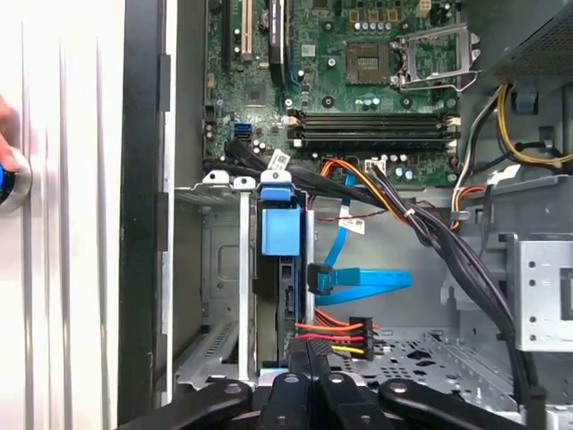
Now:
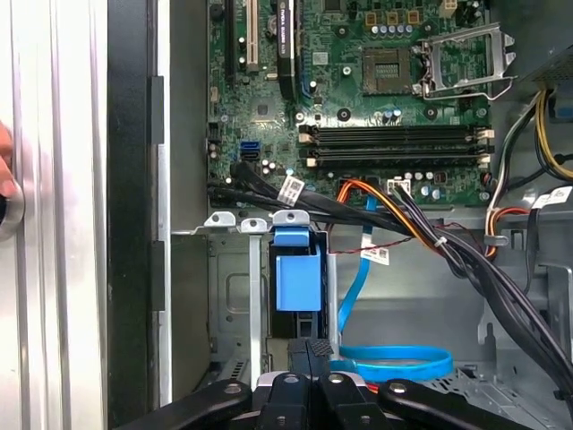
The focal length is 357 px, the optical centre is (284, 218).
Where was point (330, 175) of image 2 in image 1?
[315, 155]
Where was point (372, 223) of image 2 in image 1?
[349, 195]
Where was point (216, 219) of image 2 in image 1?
[212, 176]
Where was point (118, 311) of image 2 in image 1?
[129, 249]
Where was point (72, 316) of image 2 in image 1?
[74, 283]
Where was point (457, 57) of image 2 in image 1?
[431, 53]
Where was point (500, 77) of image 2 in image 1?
[467, 71]
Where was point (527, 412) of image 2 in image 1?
[481, 363]
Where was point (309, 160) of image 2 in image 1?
[295, 141]
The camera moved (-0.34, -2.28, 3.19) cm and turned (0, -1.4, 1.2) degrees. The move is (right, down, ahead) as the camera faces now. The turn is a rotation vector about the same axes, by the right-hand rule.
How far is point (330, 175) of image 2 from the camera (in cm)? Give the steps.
In image 1: (315, 155)
Lens distortion: small
With the camera's turn undone = (315, 155) rotated by (0, 1.4, -1.2) degrees = (322, 154)
Disparity in y = 154 - 175 = -21 px
Pixels from centre = 154 - 218 = -64 px
Depth = (focal length * move down - pixels from centre * move ahead) / disparity = (357 * (-2.28) - (-64) * 3.19) / (-21) = (-813.96 - (-204.16)) / (-21) = -609.8 / (-21) = 29.0 cm
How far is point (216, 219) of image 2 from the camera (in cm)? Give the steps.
In image 1: (212, 176)
Lens distortion: small
With the camera's turn undone = (212, 176) rotated by (0, 1.4, -1.2) degrees = (220, 178)
Disparity in y = 178 - 219 = -41 px
Pixels from centre = 178 - 218 = -40 px
Depth = (focal length * move down - pixels from centre * move ahead) / disparity = (357 * (-2.28) - (-40) * 3.19) / (-41) = (-813.96 - (-127.6)) / (-41) = -686.36 / (-41) = 16.7 cm
